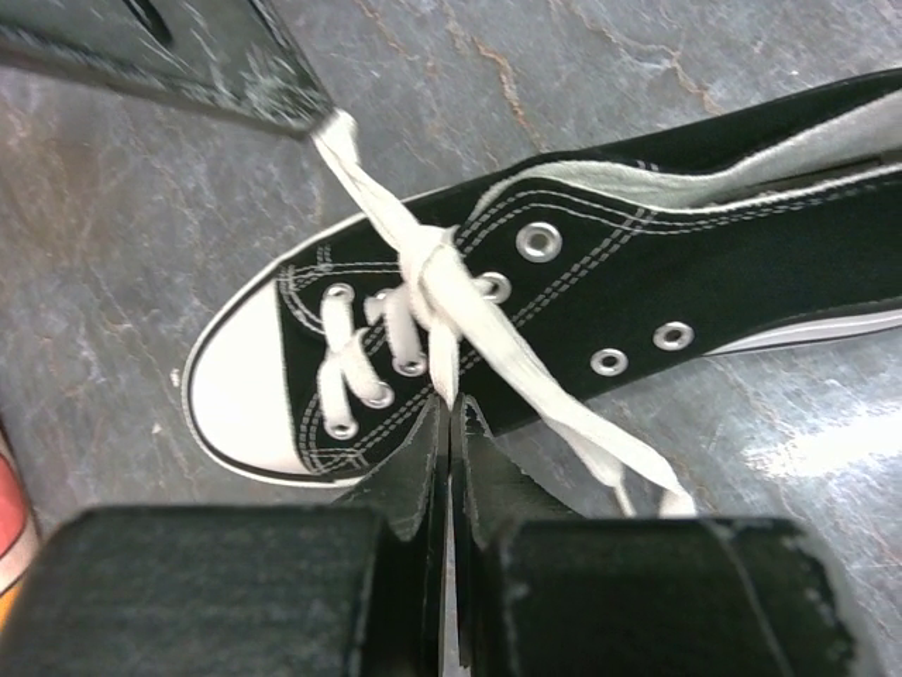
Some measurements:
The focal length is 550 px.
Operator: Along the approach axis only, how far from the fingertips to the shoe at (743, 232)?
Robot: 0.6 in along the approach axis.
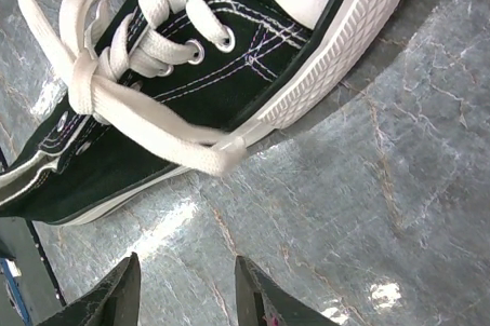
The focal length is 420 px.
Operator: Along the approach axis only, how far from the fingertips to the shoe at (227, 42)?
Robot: 2.5 in along the approach axis.
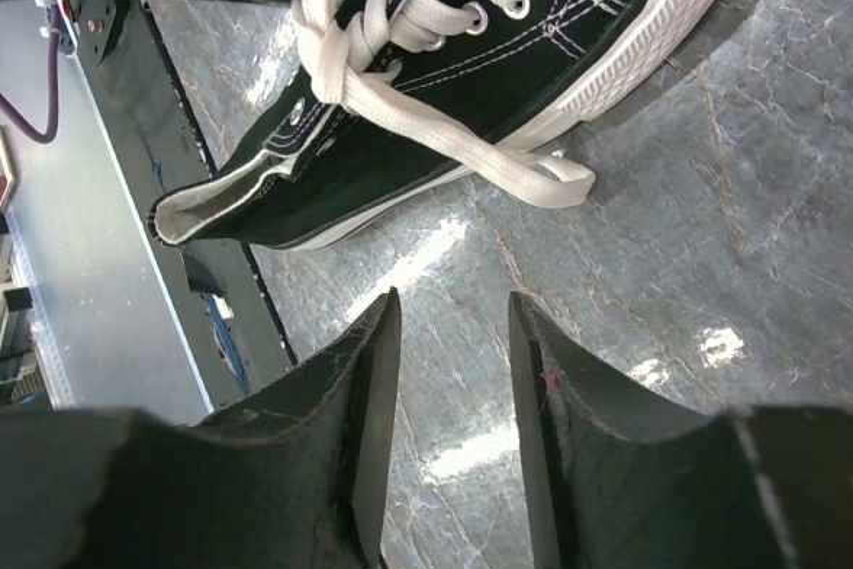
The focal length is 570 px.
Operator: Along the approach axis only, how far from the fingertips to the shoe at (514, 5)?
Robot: 2.5 in along the approach axis.
